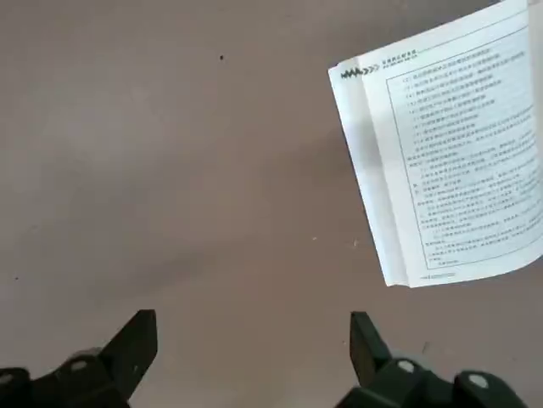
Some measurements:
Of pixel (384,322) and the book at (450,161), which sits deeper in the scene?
As for pixel (384,322) and the book at (450,161), the farther away is pixel (384,322).

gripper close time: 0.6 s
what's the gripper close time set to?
0.6 s

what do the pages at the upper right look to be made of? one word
Paper

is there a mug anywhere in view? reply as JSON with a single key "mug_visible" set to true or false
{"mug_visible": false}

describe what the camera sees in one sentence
An open book with printed text lies at the upper right of a plain brownish surface, with two black gripper fingers reaching in from the bottom edge.

